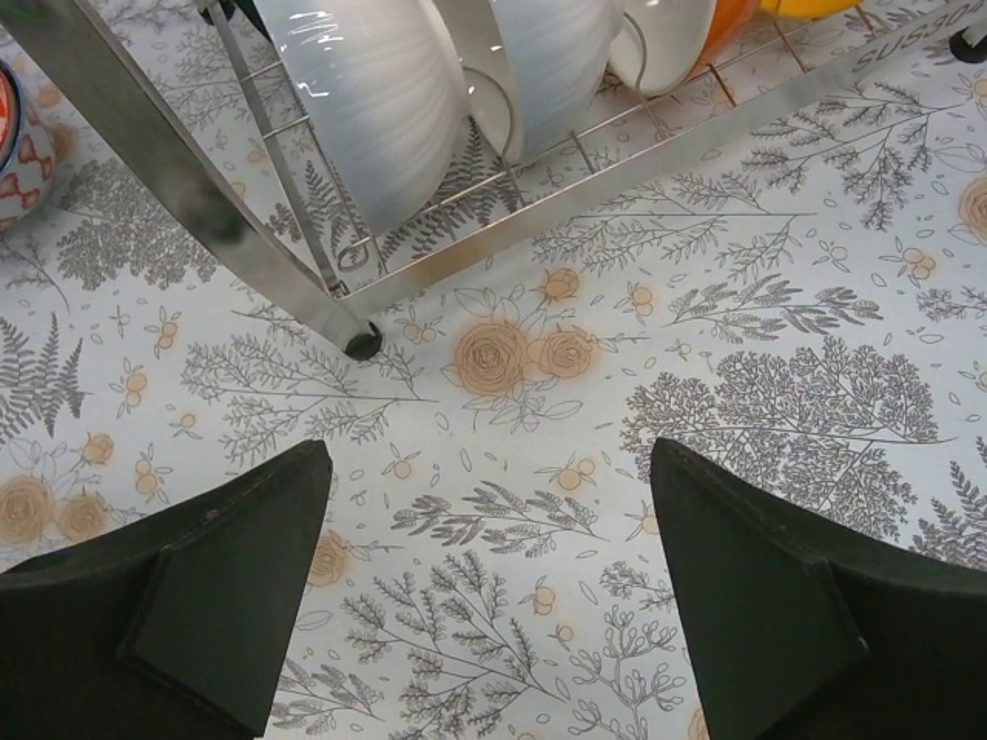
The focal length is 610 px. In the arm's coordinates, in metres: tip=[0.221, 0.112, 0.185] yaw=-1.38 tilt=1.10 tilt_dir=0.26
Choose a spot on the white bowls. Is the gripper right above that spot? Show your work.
White bowls: pixel (384, 94)
Where the gripper would land: (539, 487)
Gap right in the picture ~ -0.047 m
Gap up in the picture ~ 0.138 m
Picture right, in the arm's axes = (cos(yaw), sin(yaw)) = (cos(-1.38), sin(-1.38)) = (0.190, -0.982)
Picture up, in the arm's axes = (-sin(yaw), cos(yaw)) = (0.982, 0.190)
Move = gap right * picture right + gap up * picture up = -0.047 * (0.190, -0.982) + 0.138 * (0.982, 0.190) = (0.127, 0.072) m
New position = tip + move = (0.221, 0.112) + (0.127, 0.072) = (0.348, 0.184) m
Length of the move = sqrt(0.127**2 + 0.072**2) = 0.146 m
Lined up (within 0.02 m)? 0.146 >= 0.02, so no
